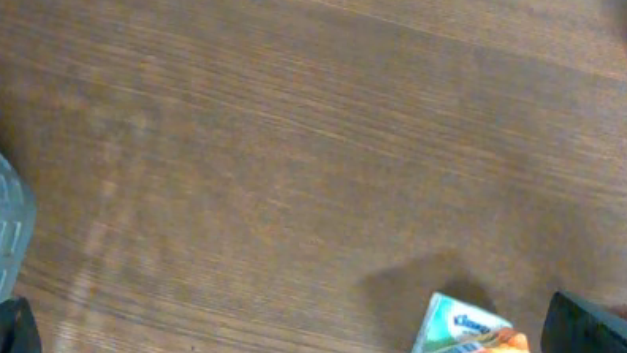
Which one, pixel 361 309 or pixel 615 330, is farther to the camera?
pixel 361 309

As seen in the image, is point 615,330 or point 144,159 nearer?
point 615,330

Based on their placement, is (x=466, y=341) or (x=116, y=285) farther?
(x=116, y=285)

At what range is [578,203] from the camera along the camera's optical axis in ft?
1.30

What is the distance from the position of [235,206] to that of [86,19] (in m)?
0.20

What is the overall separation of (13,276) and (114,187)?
0.09 m

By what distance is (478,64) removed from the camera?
40.7 centimetres

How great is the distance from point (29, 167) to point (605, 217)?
17.26 inches

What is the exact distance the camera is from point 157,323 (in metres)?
0.37

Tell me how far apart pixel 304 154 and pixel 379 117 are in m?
0.06

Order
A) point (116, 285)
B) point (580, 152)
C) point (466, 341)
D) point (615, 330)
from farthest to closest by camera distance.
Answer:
1. point (580, 152)
2. point (116, 285)
3. point (466, 341)
4. point (615, 330)

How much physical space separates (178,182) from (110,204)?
0.175 ft

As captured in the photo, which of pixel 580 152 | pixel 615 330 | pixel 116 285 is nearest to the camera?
pixel 615 330

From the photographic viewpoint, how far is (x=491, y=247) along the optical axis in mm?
390

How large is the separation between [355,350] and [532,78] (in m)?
0.25

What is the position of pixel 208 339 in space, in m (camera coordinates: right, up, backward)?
(-0.076, -0.116, -0.373)

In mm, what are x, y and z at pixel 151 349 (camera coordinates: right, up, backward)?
(-116, -123, -371)

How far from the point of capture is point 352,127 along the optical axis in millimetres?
397

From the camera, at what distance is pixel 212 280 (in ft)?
1.24

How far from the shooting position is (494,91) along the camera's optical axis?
0.41 meters

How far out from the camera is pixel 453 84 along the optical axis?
404mm

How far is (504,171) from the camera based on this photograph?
1.302 ft

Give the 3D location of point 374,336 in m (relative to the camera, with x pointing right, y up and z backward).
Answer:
(0.043, -0.114, -0.378)
